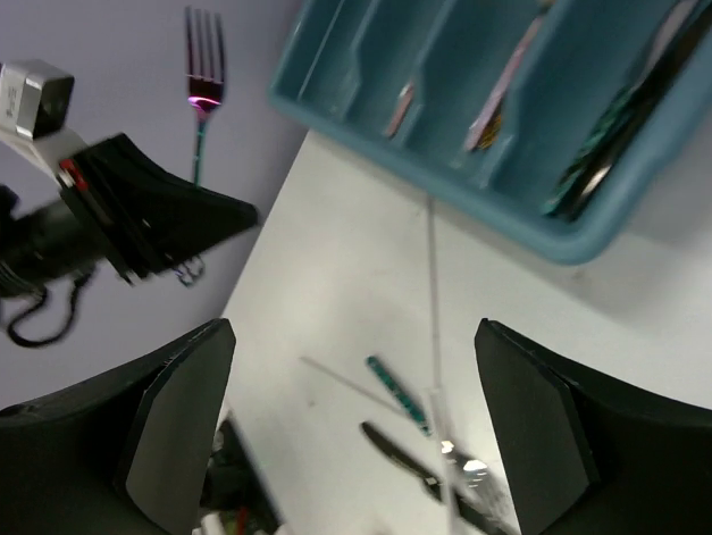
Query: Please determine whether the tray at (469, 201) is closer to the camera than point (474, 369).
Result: Yes.
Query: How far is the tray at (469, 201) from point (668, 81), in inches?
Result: 6.9 in.
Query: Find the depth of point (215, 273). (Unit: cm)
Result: 77.7 cm.
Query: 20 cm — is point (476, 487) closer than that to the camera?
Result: No.
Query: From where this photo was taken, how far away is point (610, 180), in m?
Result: 0.282 m.
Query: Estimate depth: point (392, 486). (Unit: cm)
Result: 45.6 cm.
